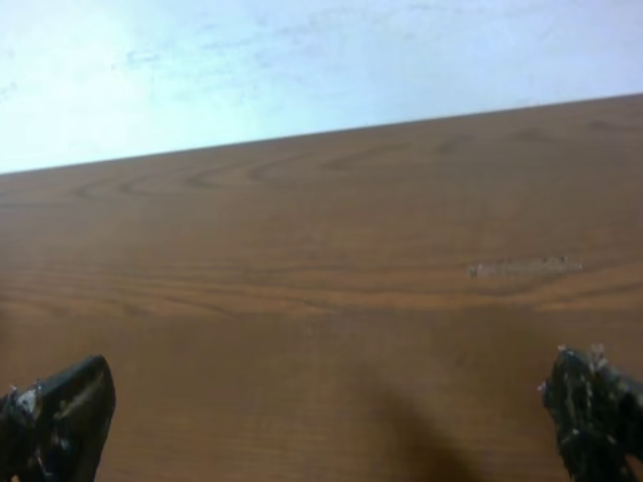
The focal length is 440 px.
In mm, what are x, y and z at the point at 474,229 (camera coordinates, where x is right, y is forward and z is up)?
(135, 383, 10)

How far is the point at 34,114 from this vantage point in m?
0.692

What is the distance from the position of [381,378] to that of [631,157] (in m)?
0.339

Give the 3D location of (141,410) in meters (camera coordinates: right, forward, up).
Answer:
(-0.127, 0.304, -0.119)

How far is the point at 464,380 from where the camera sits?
0.885 feet

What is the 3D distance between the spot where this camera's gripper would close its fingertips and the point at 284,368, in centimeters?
22.0

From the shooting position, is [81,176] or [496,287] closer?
[496,287]

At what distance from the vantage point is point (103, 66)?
616 mm

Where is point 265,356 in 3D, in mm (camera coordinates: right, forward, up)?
(-41, 319, -85)

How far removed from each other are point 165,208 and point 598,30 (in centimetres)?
53.9

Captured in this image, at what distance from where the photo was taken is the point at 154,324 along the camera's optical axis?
0.372 meters

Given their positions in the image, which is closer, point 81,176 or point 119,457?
point 119,457

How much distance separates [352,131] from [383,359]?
14.89 inches

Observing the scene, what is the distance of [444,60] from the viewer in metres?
0.523

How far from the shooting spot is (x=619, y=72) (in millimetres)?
494

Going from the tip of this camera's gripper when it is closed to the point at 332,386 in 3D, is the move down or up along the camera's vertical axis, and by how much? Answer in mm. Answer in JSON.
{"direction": "down", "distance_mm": 61}

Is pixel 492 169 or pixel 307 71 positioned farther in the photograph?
pixel 307 71

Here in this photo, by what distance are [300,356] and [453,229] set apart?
0.590ft

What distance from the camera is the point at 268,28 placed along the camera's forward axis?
54.2 centimetres

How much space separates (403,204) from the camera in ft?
1.431

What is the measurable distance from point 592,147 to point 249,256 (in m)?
0.367

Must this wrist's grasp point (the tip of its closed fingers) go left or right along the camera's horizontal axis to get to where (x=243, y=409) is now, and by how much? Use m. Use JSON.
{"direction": "left", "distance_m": 0.052}

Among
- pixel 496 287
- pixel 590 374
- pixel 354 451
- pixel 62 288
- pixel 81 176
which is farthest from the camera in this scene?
pixel 81 176

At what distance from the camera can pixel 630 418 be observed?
0.071 m

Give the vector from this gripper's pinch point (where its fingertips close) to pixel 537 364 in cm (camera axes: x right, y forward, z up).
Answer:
(13.4, 17.3, -4.2)

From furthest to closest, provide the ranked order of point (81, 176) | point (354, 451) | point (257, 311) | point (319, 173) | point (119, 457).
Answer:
point (81, 176) → point (319, 173) → point (257, 311) → point (119, 457) → point (354, 451)

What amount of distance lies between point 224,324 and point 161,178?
0.333m
